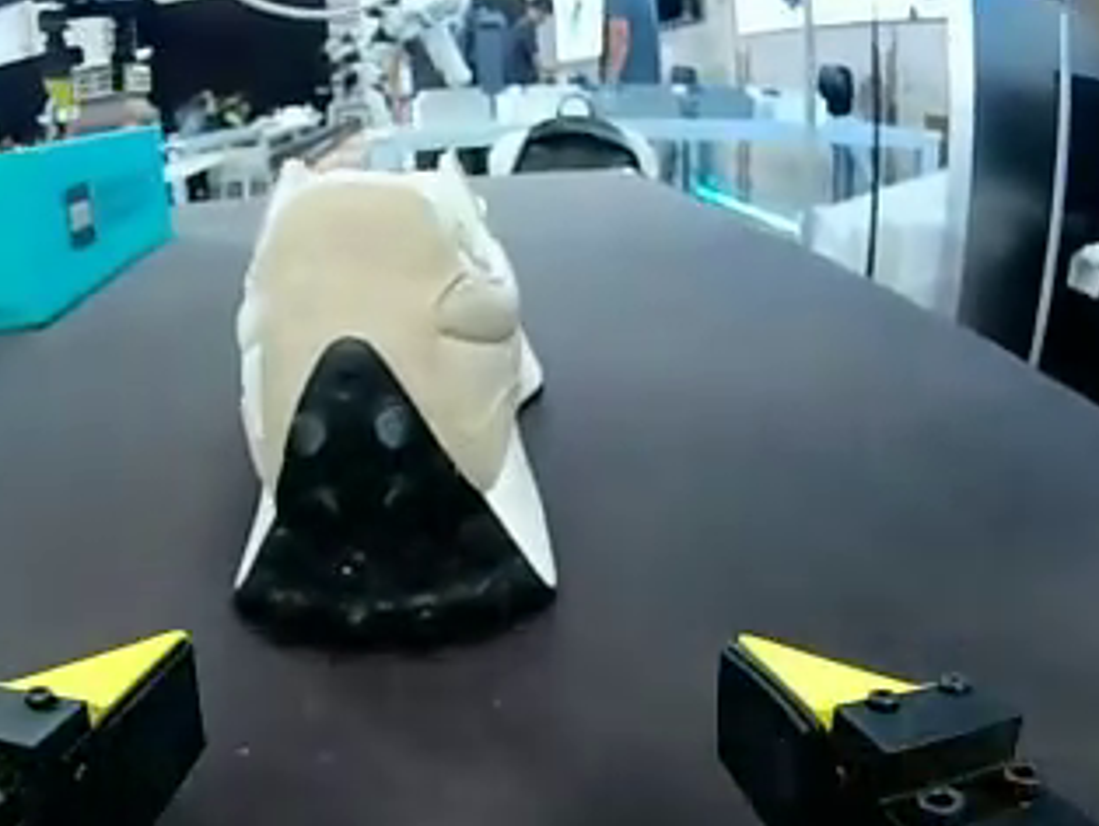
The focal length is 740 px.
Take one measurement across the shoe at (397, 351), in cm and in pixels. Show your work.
Physical span ≈ 11.9 cm
Endpoints: (397, 169), (397, 635)
Apparent span = 635 − 169 = 466 px
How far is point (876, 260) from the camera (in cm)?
180.6
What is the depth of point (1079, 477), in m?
0.230
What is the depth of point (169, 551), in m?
0.239
